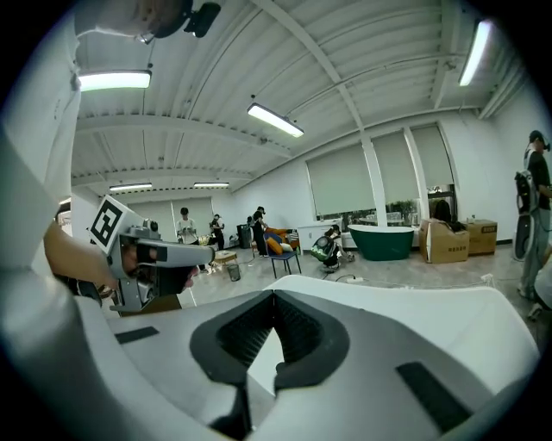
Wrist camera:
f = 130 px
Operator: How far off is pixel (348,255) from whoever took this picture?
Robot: ~2.26 m.
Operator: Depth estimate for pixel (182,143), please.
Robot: ~1.95 m.
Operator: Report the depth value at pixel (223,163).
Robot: ~3.30 m.
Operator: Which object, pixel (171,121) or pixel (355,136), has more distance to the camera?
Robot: Pixel (355,136).
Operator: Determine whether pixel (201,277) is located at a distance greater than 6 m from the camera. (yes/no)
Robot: No.
